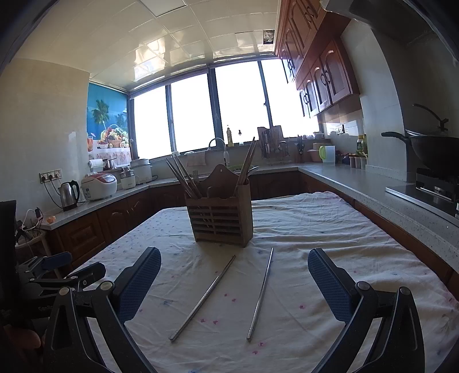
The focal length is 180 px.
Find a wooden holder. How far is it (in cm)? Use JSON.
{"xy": [217, 219], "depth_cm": 39.8}
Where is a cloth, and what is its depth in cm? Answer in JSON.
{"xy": [297, 326], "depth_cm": 16.0}
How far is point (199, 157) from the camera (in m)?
2.032
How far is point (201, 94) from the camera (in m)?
2.053
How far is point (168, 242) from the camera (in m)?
0.448
